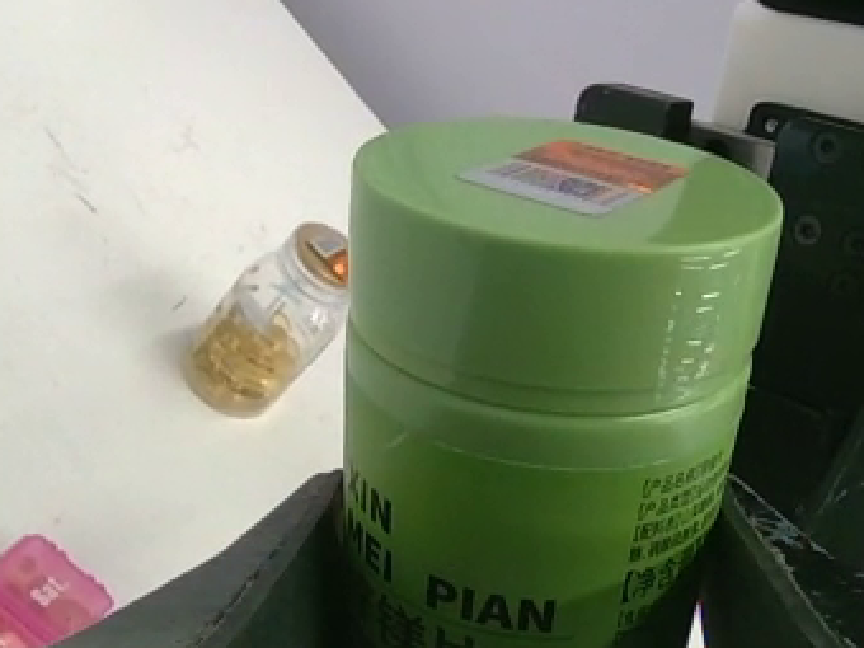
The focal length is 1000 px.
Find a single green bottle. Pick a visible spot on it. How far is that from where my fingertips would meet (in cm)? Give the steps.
Where the fingertips would meet: at (525, 496), depth ≈ 14.9 cm
Single green bottle: at (545, 519), depth ≈ 10.6 cm
Forward = object depth - fingertip depth = 10.6 - 14.9 = -4.3 cm
Right of the fingertips ≈ 0.2 cm
Down from the fingertips ≈ -0.3 cm
Total distance = √(forward² + right² + down²) = √((-4.3)² + 0.2² + (-0.3)²) = 4.3 cm
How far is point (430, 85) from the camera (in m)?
0.782
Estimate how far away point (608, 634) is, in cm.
11.6
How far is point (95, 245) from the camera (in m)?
0.479
